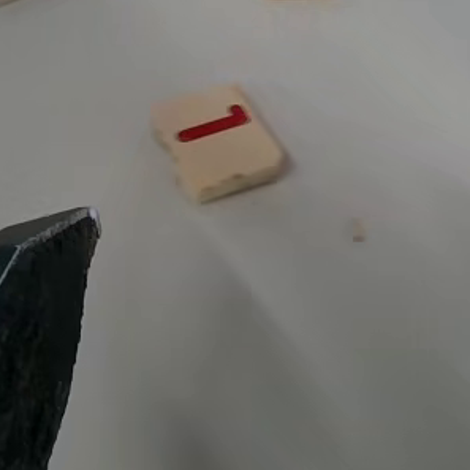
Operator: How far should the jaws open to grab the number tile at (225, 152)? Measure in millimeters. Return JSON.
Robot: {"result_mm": 27}
